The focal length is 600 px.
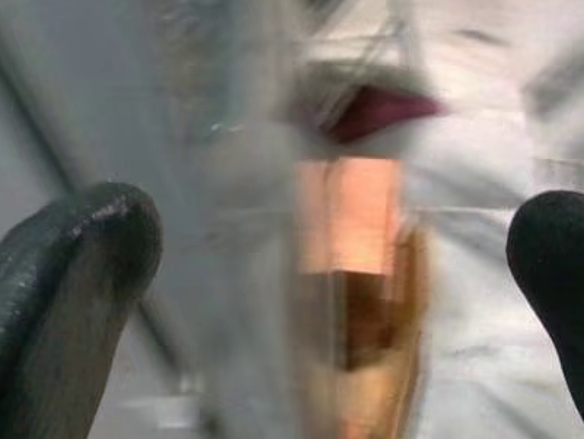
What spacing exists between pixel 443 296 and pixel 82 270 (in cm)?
89.7

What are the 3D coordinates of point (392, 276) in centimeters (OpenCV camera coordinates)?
(12.6, 7.1, 75.4)

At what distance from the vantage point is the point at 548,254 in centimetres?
9.3

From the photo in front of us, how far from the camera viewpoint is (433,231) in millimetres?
1004

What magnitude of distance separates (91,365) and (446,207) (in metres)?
0.993

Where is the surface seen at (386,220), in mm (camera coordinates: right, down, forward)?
(125, 2, 793)

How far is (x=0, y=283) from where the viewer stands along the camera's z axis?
0.066 metres

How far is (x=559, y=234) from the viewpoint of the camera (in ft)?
0.301

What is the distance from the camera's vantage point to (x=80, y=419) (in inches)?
3.14

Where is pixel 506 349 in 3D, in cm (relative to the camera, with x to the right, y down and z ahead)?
(30.8, 18.6, 86.7)

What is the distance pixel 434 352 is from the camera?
2.871 feet

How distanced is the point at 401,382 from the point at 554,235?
74.8 centimetres

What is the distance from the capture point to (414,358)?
0.827 meters

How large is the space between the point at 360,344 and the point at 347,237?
18.6 cm

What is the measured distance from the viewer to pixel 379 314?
0.818 metres

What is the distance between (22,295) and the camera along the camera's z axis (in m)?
0.065
